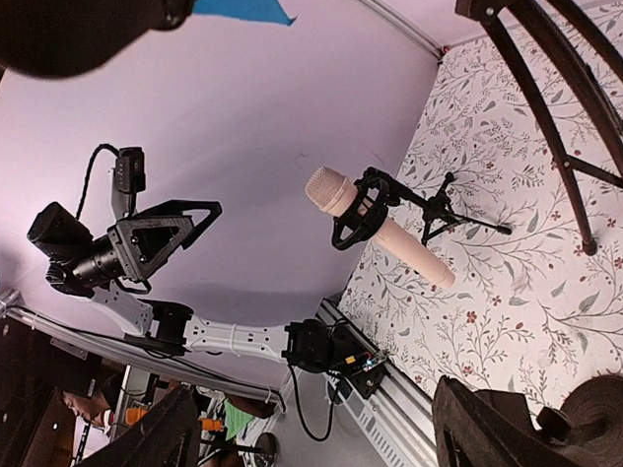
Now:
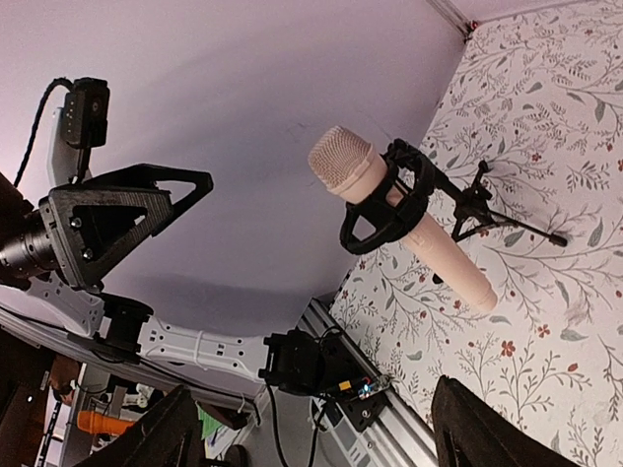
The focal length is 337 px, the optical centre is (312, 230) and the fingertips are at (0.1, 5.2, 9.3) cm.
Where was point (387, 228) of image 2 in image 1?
[357, 231]
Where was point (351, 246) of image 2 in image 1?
[338, 245]
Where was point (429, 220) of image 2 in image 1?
[391, 223]
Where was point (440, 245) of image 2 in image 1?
[401, 241]
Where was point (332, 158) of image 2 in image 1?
[320, 189]
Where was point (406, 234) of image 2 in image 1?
[374, 234]
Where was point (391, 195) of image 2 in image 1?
[360, 209]
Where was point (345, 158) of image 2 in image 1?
[328, 188]
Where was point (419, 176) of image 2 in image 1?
[379, 194]
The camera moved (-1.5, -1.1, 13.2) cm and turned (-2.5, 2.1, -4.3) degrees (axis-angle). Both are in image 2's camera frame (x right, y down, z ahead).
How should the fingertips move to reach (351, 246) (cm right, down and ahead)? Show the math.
In image 1: (338, 245)
Lens distortion: small
With the camera's turn undone = (338, 245) rotated by (2.5, -2.1, 4.3) degrees = (325, 232)
Shift in x = 325 - 351 = -26 px
Pixels from centre = 325 - 312 = 13 px
Depth = (focal length · move right - pixels from centre · move ahead) / shift = (337 · (-1.5) - 13 · 13.2) / (-26) = (-505.5 - 171.6) / (-26) = -677.1 / (-26) = 26.0 cm
Right of the camera = (x - centre x) · depth / focal length = (351 - 312) · 26.0 / 337 = 3.0 cm
Down from the camera = (y - centre y) · depth / focal length = (246 - 230) · 26.0 / 337 = 1.2 cm
Offset = (right, down, depth) - fingertips = (3.0, 1.2, 26.0) - (0.1, 5.2, 9.3) = (2.9, -4.0, 16.7) cm
Would closing now pinch that exact spot? no
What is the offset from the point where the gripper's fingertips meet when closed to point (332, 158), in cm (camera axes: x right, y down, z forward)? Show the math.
In image 1: (320, 189)
Lens distortion: small
With the camera's turn undone = (320, 189) rotated by (2.5, -2.1, 4.3) degrees = (311, 174)
Shift in x = 311 - 332 = -21 px
Pixels from centre = 311 - 312 = -1 px
Depth = (focal length · move right - pixels from centre · move ahead) / shift = (337 · (-1.5) - (-1) · 13.2) / (-21) = (-505.5 - (-13.2)) / (-21) = -492.3 / (-21) = 23.4 cm
Right of the camera ≈ 1.5 cm
Down from the camera ≈ -5.2 cm
Offset = (right, down, depth) - fingertips = (1.5, -5.2, 23.4) - (0.1, 5.2, 9.3) = (1.4, -10.4, 14.1) cm
Would closing now pinch that exact spot? no
